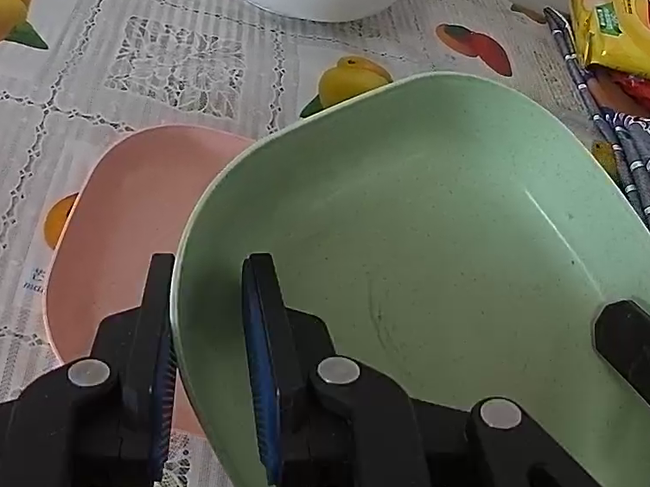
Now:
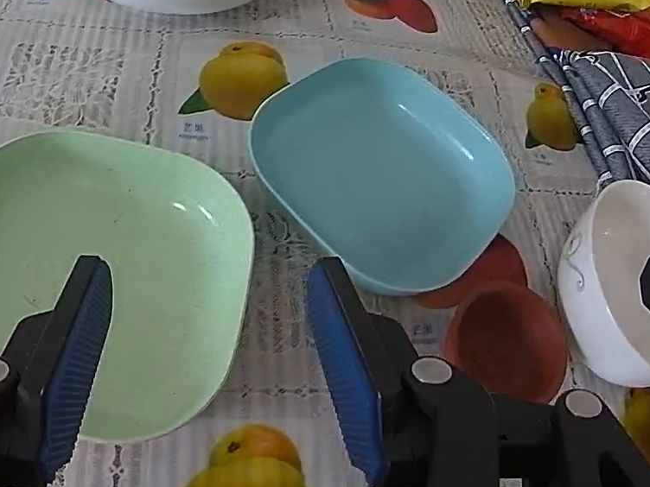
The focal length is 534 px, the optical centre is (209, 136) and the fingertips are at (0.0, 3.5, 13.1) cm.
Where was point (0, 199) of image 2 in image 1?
[137, 186]
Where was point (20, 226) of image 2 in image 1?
[151, 212]
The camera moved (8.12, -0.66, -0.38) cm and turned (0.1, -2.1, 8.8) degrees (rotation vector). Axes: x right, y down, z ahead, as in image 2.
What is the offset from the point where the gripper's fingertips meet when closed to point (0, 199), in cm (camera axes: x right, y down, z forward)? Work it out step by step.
In image 1: (137, 186)
Lens distortion: large, but it mostly cancels out here
Corrected for the turn = (137, 186) rotated by (-0.1, 2.1, -8.8) degrees = (165, 196)
Disparity in x = 165 - 0 = 165 px
Pixels from centre = 165 - 209 = -44 px
Depth = (focal length * move right - pixels from centre * move ahead) / disparity = (534 * 8.12 - (-44) * (-0.38)) / 165 = (4336.08 - 16.72) / 165 = 4319.36 / 165 = 26.2 cm
Right of the camera ≈ -10.9 cm
Down from the camera ≈ 3.3 cm
Offset = (right, down, depth) - fingertips = (-10.9, 3.3, 26.2) - (0.0, 3.5, 13.1) = (-10.9, -0.2, 13.1) cm
Would closing now pinch that exact spot? no
